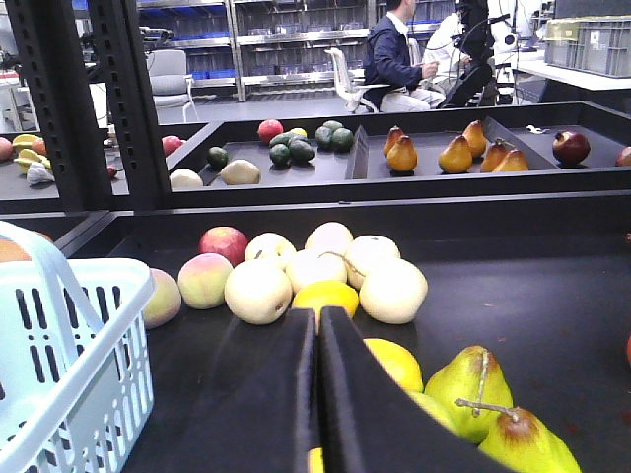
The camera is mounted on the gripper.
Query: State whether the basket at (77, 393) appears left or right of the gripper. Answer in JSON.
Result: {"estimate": "left"}
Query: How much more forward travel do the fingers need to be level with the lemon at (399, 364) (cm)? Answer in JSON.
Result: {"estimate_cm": 27.4}
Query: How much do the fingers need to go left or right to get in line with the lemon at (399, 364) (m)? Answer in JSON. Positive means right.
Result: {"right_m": 0.082}
